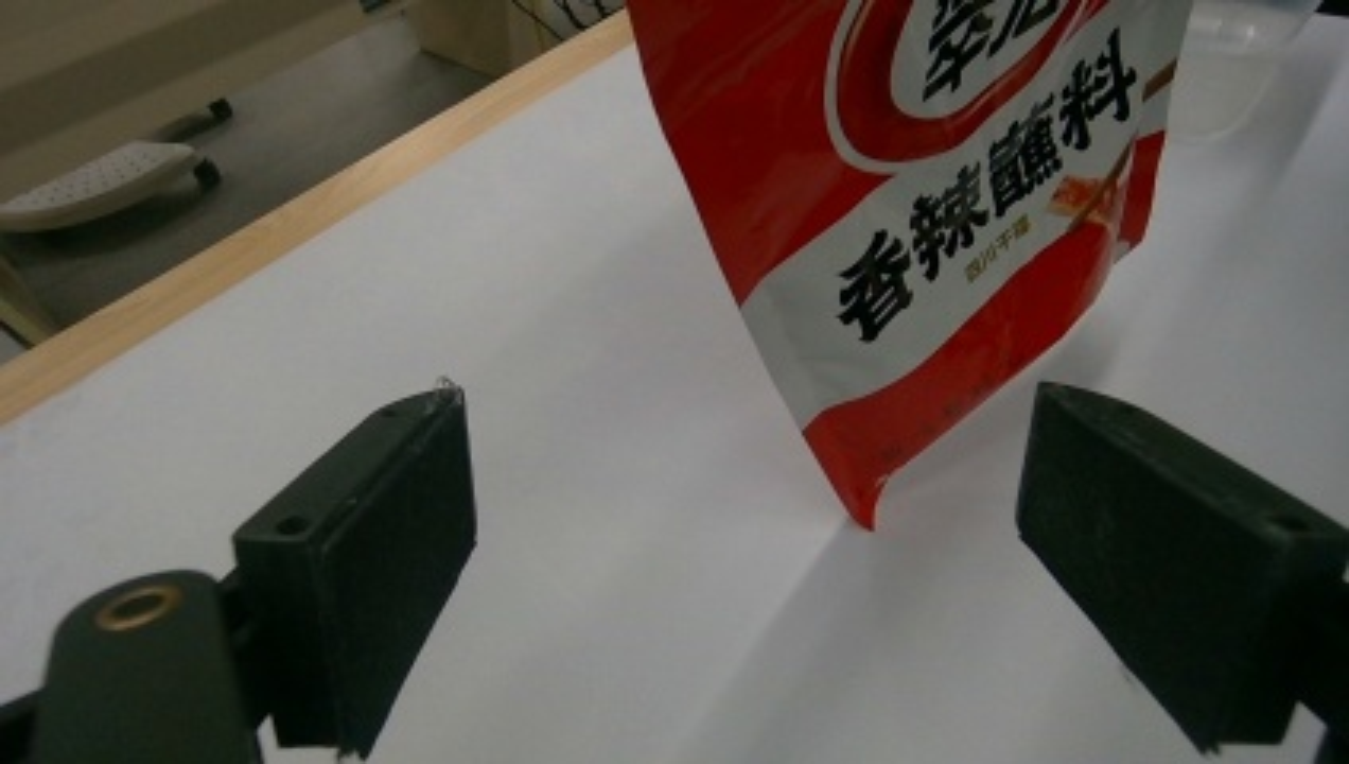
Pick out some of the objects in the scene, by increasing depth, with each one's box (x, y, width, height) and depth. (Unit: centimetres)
- red seasoning packet: [627, 0, 563, 528], 17.6 cm
- white chair: [0, 140, 220, 92], 149.2 cm

